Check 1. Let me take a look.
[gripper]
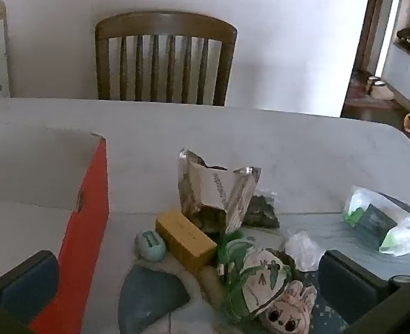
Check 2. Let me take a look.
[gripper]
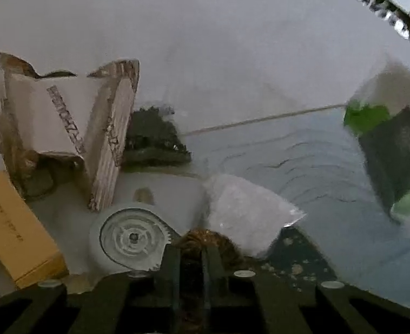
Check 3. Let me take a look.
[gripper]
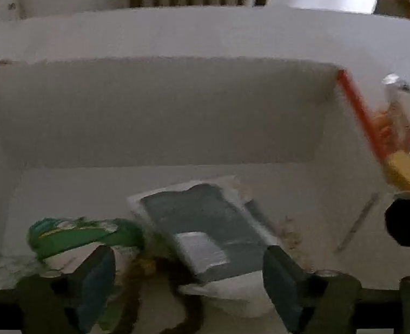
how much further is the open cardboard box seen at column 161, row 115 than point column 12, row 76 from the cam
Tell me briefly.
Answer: Something like 1.8 inches.
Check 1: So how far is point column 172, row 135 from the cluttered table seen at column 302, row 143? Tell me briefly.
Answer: About 8.6 inches apart.
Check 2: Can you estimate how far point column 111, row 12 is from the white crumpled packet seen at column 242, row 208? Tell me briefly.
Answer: 11.2 inches or so.
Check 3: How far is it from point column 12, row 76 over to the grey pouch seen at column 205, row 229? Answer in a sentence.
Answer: The distance is about 6.9 inches.
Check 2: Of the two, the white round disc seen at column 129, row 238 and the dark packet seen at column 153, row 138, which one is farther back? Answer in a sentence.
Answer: The dark packet is more distant.
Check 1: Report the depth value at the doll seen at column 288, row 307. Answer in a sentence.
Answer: The depth is 14.0 inches.
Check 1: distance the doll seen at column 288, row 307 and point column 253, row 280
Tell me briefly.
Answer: Estimated: 1.9 inches.
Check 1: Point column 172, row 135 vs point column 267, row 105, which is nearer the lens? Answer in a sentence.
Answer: Point column 172, row 135 is nearer the lens.
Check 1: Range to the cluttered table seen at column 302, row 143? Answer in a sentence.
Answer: It's roughly 26.3 inches from the lens.
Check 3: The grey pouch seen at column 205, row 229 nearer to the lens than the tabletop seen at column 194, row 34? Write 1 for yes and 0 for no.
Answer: 1
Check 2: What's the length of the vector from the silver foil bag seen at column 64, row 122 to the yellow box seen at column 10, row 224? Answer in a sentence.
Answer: I get 2.6 inches.
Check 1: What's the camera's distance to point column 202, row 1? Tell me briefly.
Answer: Around 49.6 inches.
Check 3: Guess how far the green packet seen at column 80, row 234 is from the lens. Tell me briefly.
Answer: Depth: 9.7 inches.
